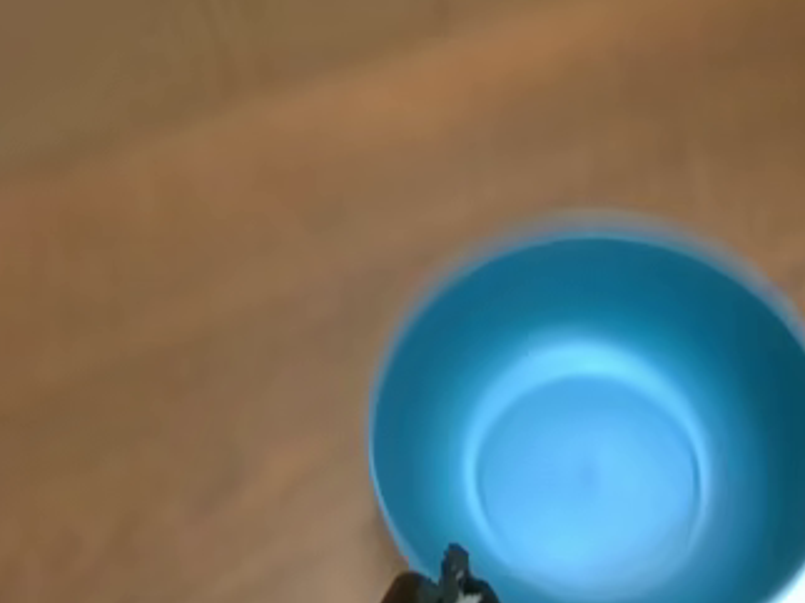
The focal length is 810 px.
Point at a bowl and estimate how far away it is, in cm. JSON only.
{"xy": [606, 414], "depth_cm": 36.1}
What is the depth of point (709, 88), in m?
0.501
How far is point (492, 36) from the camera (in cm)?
54.0
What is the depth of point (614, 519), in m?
0.340
